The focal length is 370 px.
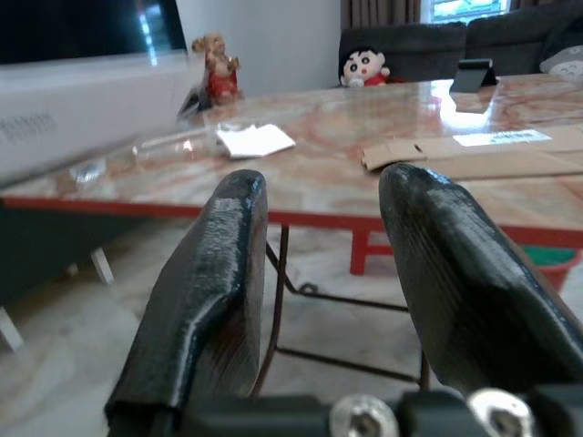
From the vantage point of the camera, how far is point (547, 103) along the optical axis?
0.582 metres

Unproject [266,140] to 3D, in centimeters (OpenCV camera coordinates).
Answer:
(-3.6, -11.0, 54.0)

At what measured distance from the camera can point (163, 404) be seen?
0.055 metres

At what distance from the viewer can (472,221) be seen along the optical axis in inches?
2.47

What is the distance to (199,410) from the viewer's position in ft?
0.178

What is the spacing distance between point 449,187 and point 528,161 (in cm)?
30.7

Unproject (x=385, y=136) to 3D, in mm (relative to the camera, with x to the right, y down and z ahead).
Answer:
(131, -110, 509)

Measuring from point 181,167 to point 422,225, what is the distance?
472 mm

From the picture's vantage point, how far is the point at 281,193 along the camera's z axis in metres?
0.364

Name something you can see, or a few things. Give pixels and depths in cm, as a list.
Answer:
- white paper (257, 138): 54.7 cm

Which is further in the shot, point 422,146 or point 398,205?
point 422,146

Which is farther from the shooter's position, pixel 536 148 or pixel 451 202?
pixel 536 148

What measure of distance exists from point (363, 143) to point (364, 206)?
202 mm

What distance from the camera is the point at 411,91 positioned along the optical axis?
836 millimetres

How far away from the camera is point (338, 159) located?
0.441 meters

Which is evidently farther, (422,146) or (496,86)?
(496,86)

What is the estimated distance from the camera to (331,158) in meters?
0.449

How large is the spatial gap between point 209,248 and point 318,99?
0.897 meters
